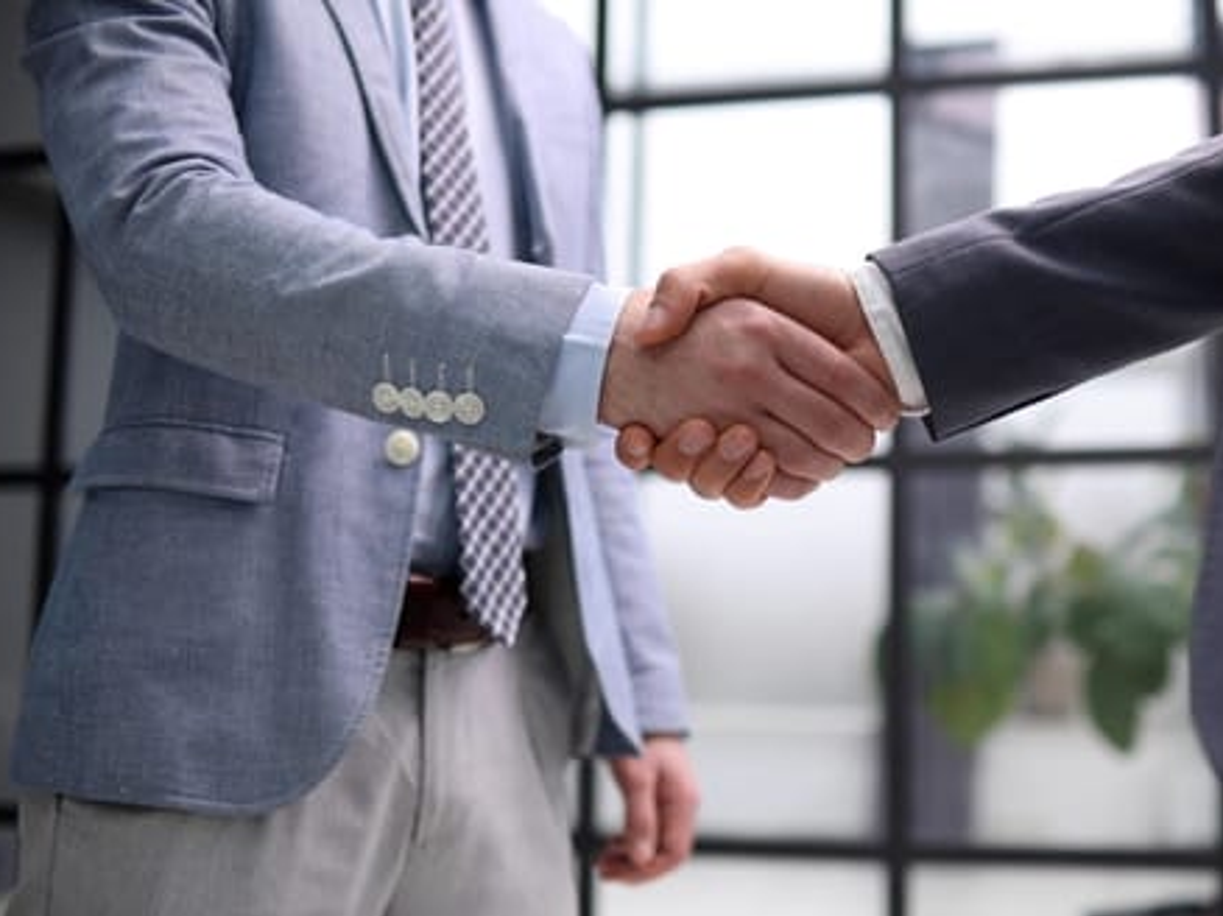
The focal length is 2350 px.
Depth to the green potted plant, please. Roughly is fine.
3.1 metres

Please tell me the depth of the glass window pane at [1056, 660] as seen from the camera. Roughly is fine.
3.1 metres

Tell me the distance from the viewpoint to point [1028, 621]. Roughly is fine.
3.1 metres

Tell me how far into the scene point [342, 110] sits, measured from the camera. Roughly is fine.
2.3 metres

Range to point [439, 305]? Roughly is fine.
2.1 metres

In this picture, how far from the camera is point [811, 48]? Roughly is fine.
3.3 metres

